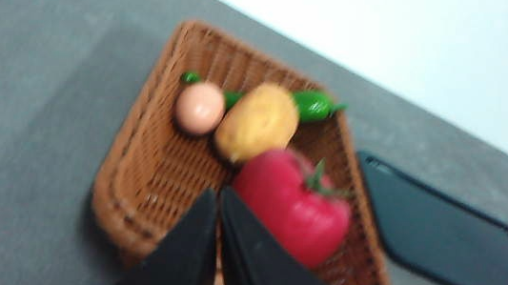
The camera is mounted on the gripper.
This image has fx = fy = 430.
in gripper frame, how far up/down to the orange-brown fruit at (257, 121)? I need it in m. down 0.069 m
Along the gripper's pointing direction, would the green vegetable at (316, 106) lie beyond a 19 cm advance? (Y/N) Y
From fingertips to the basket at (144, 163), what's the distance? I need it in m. 0.186 m
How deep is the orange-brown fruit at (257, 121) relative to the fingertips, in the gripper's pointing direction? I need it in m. 0.212 m
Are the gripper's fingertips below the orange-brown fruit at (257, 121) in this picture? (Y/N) Y
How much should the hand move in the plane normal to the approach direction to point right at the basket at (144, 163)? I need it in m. left 0.053 m / down 0.078 m
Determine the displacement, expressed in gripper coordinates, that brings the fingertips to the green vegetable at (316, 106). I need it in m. right 0.099 m / down 0.092 m / forward 0.304 m
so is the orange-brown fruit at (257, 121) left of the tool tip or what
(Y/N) N
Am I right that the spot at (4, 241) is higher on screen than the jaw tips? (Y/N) N
